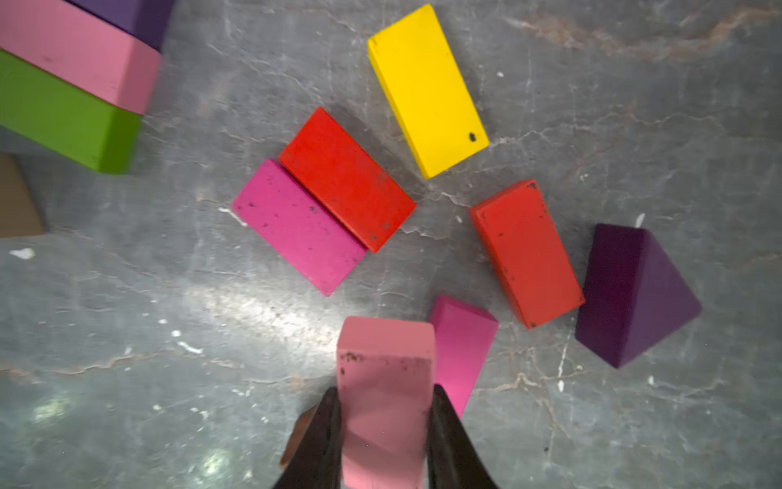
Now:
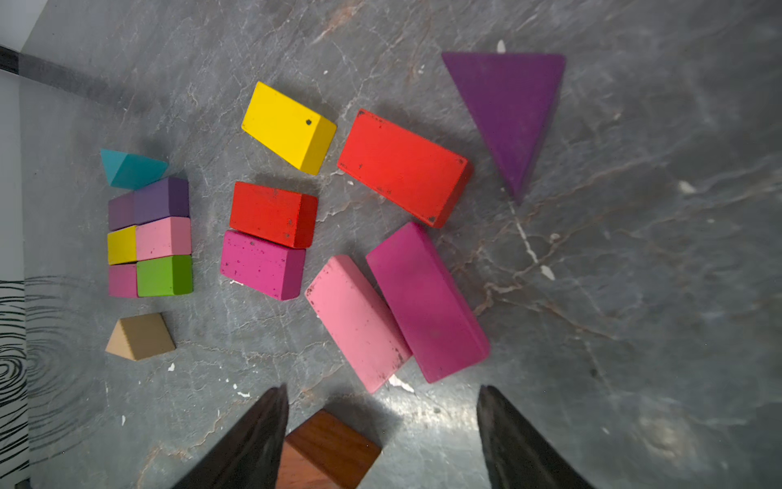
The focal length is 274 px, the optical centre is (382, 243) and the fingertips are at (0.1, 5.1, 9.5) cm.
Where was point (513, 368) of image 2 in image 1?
[503, 430]
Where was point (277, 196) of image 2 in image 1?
[383, 183]
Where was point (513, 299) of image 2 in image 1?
[530, 391]
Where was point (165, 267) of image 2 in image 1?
[95, 120]
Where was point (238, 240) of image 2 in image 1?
[289, 189]
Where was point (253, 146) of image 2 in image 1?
[350, 62]
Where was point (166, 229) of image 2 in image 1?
[117, 53]
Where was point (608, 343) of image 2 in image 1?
[563, 437]
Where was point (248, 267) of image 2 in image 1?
[290, 232]
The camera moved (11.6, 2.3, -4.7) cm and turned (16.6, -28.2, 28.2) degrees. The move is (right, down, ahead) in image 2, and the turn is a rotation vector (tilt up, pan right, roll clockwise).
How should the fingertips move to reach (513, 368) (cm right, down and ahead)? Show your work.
Same point in image 1: (503, 430)
Lens distortion: small
Corrected for the turn = (503, 430) rotated by (-16.6, 28.2, -28.2) degrees = (1110, 568)
Shift in x = 1110 - 513 = 597 px
Pixels from centre = 1110 - 382 = 728 px
Depth = (focal length * move right - pixels from centre * move ahead) / shift = (274 * 11.6 - 728 * (-4.7)) / 597 = (3178.4 - (-3421.6)) / 597 = 6600 / 597 = 11.1 cm
Right of the camera: about 5.3 cm
Down from the camera: about 4.7 cm
From the fingertips = (right, down, depth) - fingertips = (5.3, 4.7, 11.1) - (0.1, 5.1, 9.5) = (5.2, -0.4, 1.6) cm
Between the fingers? no
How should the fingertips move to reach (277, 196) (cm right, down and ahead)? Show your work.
Same point in image 1: (383, 183)
Lens distortion: small
Corrected for the turn = (383, 183) rotated by (-16.6, 28.2, -28.2) degrees = (511, 231)
Shift in x = 511 - 277 = 234 px
Pixels from centre = 511 - 382 = 129 px
Depth = (focal length * move right - pixels from centre * move ahead) / shift = (274 * 11.6 - 129 * (-4.7)) / 234 = (3178.4 - (-606.3)) / 234 = 3784.7 / 234 = 16.2 cm
Right of the camera: about -6.2 cm
Down from the camera: about -2.6 cm
From the fingertips = (right, down, depth) - fingertips = (-6.2, -2.6, 16.2) - (0.1, 5.1, 9.5) = (-6.3, -7.7, 6.7) cm
Between the fingers? no
